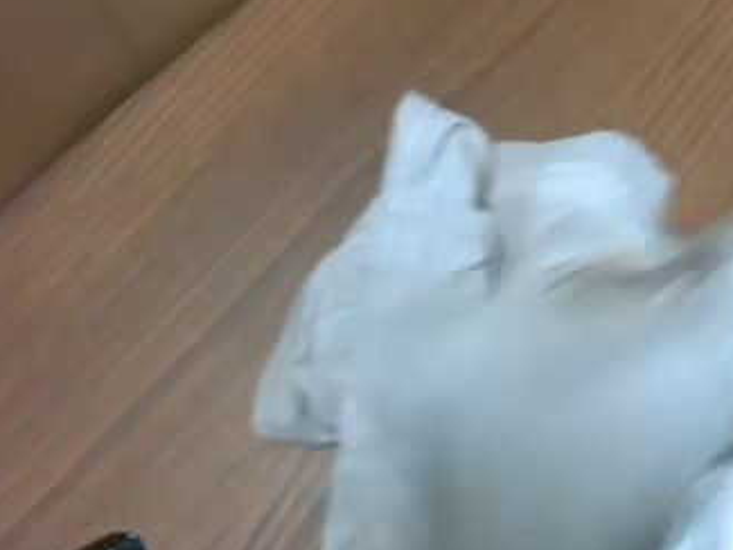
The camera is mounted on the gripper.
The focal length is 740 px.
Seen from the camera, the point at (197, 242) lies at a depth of 19.9 inches.
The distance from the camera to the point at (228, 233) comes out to 19.9 inches.
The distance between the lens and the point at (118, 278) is 19.9 inches.
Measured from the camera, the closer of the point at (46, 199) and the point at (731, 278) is the point at (731, 278).
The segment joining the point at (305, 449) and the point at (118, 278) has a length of 6.6 inches.
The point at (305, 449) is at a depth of 17.6 inches.
